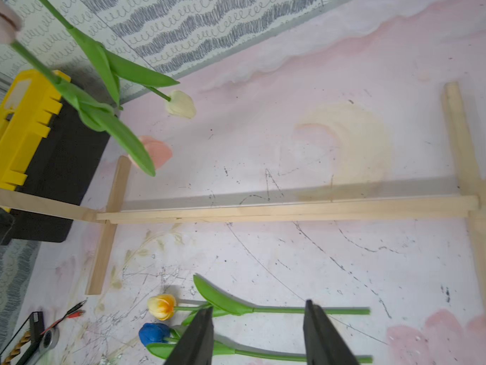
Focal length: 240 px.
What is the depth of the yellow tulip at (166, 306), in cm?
34.3
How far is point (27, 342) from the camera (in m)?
0.498
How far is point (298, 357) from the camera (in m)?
0.276
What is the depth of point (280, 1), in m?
0.446
